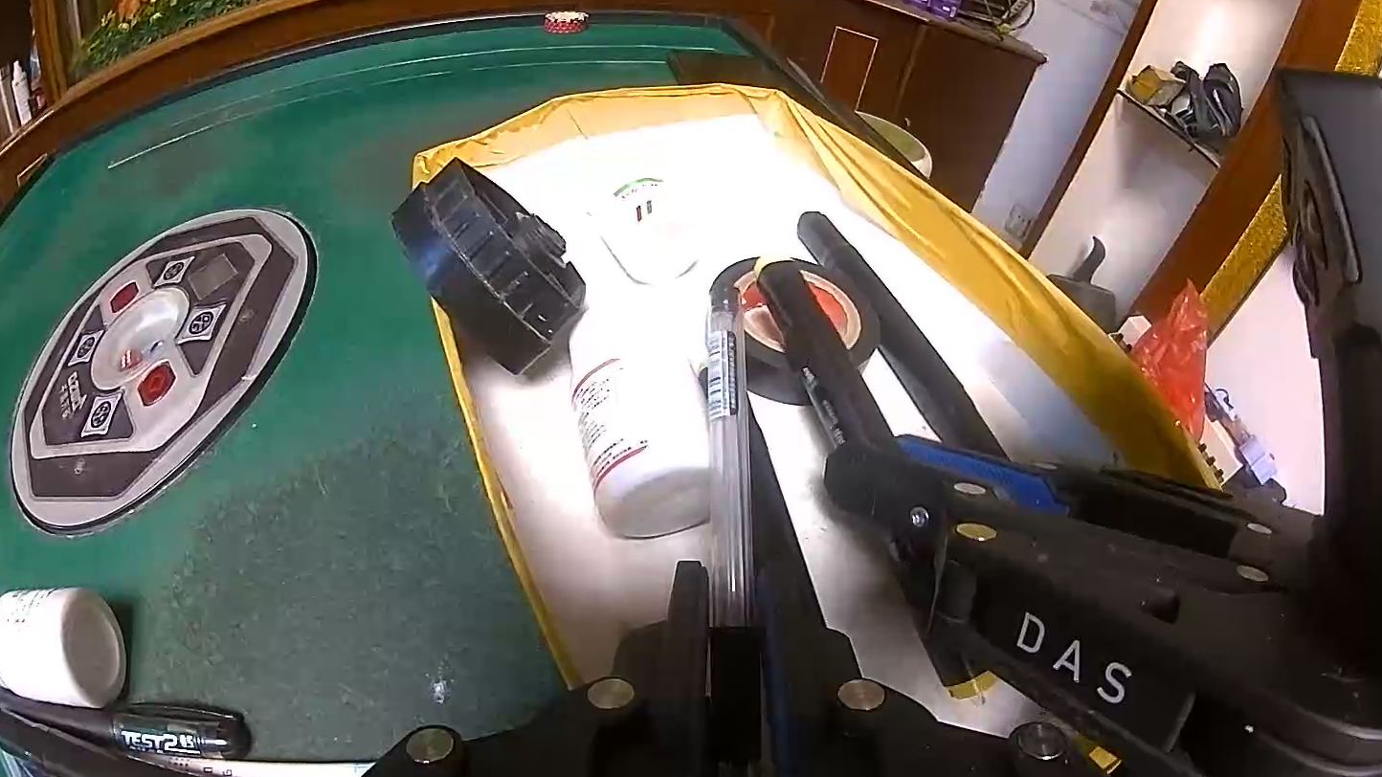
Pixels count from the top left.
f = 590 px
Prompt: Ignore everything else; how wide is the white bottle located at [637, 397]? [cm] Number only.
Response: 3.2

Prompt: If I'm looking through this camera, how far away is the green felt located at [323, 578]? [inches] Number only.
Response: 5.2

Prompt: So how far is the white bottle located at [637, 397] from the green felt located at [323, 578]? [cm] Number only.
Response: 10.4

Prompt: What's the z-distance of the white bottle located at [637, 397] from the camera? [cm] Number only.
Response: 14.3

